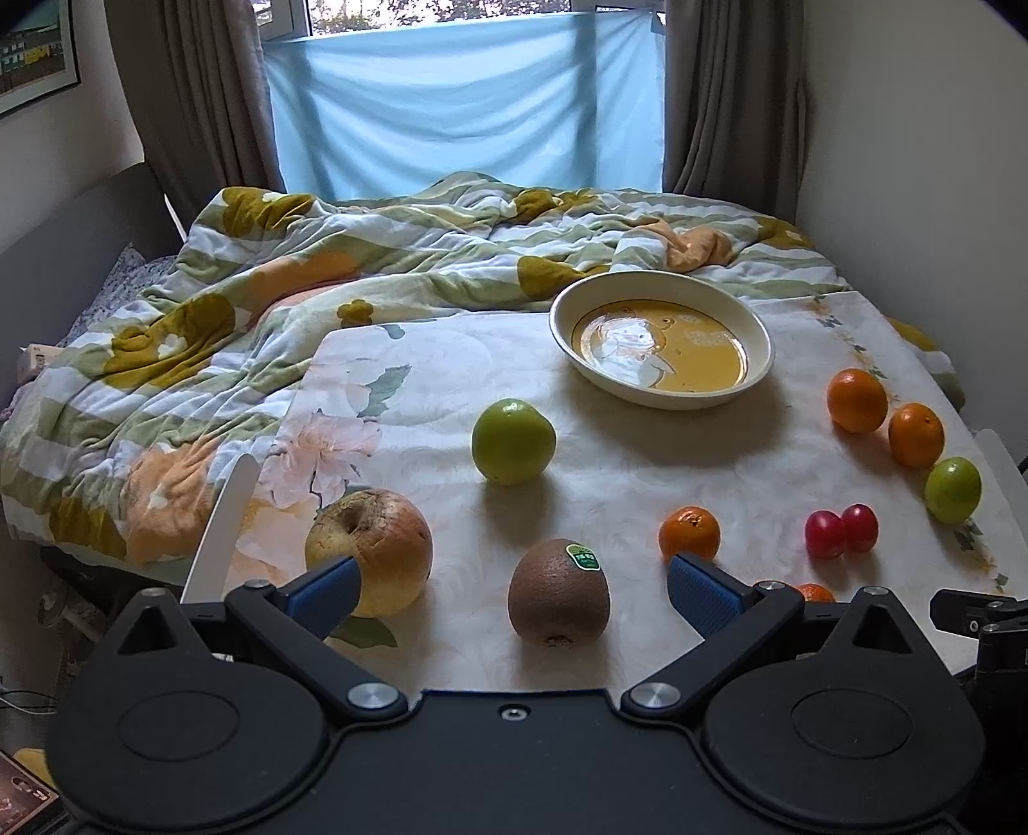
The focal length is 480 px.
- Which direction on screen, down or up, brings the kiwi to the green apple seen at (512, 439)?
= up
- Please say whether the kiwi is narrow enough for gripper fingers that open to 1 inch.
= No.
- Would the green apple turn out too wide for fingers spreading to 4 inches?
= No.
